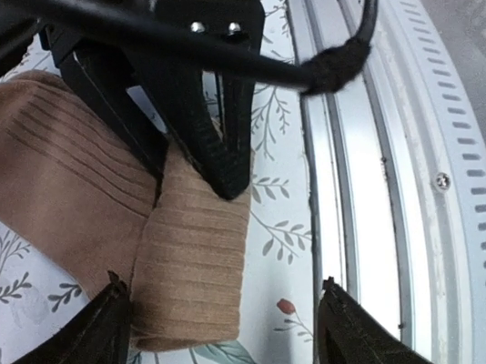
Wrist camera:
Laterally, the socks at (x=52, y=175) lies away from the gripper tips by 85 millimeters to the left.
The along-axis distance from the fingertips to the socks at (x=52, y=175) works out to 55 millimeters.
